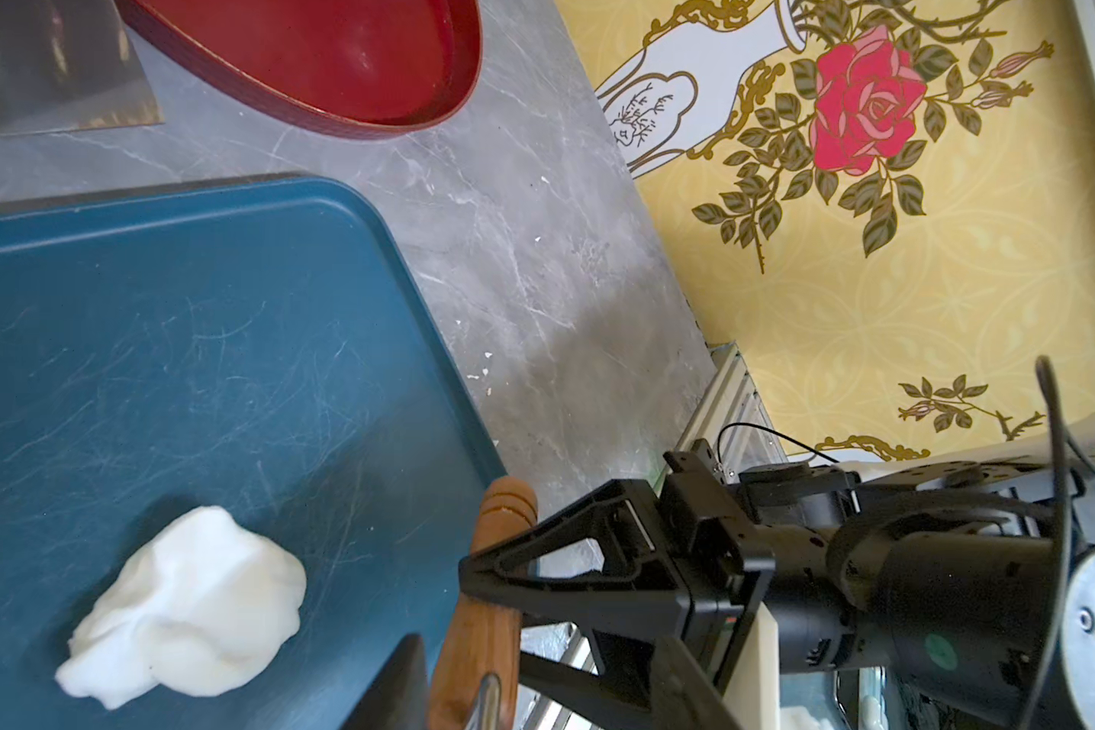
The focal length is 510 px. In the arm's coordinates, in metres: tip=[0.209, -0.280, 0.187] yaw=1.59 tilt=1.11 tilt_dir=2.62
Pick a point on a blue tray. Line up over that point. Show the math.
Blue tray: at (32, 366)
Going straight down, the gripper lands at: (237, 634)
Gap right in the image ≈ -0.082 m
Gap up in the image ≈ 0.087 m
Image right, in the arm's axes = (cos(yaw), sin(yaw)) = (cos(1.59), sin(1.59)) = (-0.019, 1.000)
Image up, in the arm's axes = (-sin(yaw), cos(yaw)) = (-1.000, -0.019)
Move = gap right × image right + gap up × image up = -0.082 × (-0.019, 1.000) + 0.087 × (-1.000, -0.019) = (-0.085, -0.084) m
Target = tip + move = (0.209, -0.280) + (-0.085, -0.084) = (0.124, -0.364) m
Distance to move = √((-0.085)² + (-0.084)²) = 0.120 m
Lined up before moving (within 0.02 m)? 0.120 ≥ 0.02, so no
